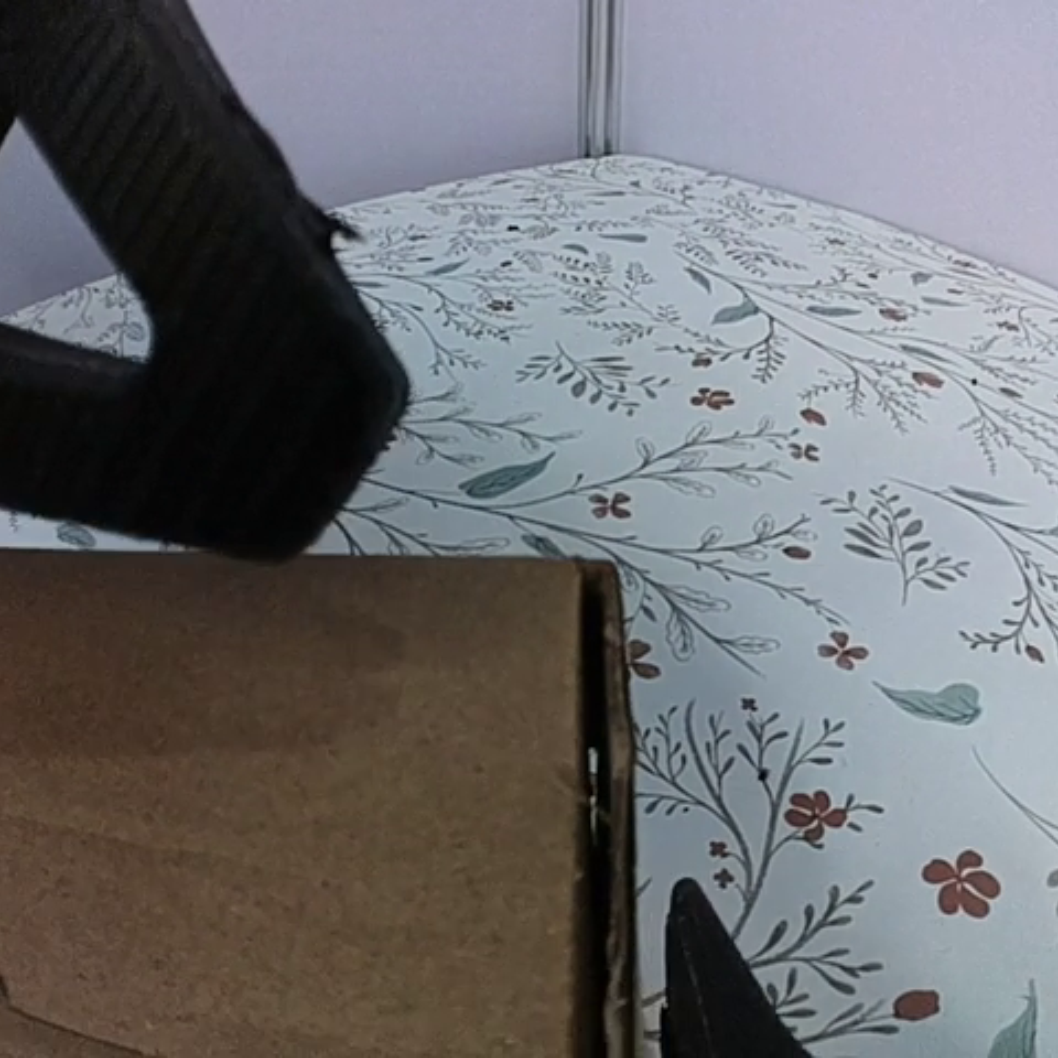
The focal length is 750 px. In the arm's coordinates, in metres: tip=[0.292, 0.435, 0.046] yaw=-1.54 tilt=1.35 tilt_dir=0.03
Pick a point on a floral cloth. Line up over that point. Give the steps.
Floral cloth: at (942, 530)
Spot straight below the gripper: (593, 911)
Offset right in the image: about 0.114 m
Offset up in the image: about 0.132 m
Image right, in the arm's axes = (cos(yaw), sin(yaw)) = (cos(-1.54), sin(-1.54)) = (0.031, -1.000)
Image up, in the arm's axes = (-sin(yaw), cos(yaw)) = (1.000, 0.031)
Move = offset right * image right + offset up * image up = 0.114 * (0.031, -1.000) + 0.132 * (1.000, 0.031) = (0.136, -0.110) m
Target = tip + move = (0.292, 0.435) + (0.136, -0.110) = (0.428, 0.325) m
Distance to move = sqrt(0.136^2 + (-0.110)^2) = 0.175 m
Lined up already (within 0.02 m)? 0.175 >= 0.02, so no
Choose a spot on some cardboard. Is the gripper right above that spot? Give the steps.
Cardboard: at (208, 805)
Spot straight below the gripper: (593, 911)
Offset right in the image: about -0.029 m
Offset up in the image: about -0.016 m, after correcting for the viewing angle (in raw pixels, the point is above the landing spot)
Image right, in the arm's axes = (cos(yaw), sin(yaw)) = (cos(-1.54), sin(-1.54)) = (0.031, -1.000)
Image up, in the arm's axes = (-sin(yaw), cos(yaw)) = (1.000, 0.031)
Move = offset right * image right + offset up * image up = -0.029 * (0.031, -1.000) + (-0.016) * (1.000, 0.031) = (-0.017, 0.029) m
Target = tip + move = (0.292, 0.435) + (-0.017, 0.029) = (0.275, 0.464) m
Distance to move = sqrt((-0.017)^2 + 0.029^2) = 0.034 m
Lined up (within 0.02 m)? 0.034 >= 0.02, so no
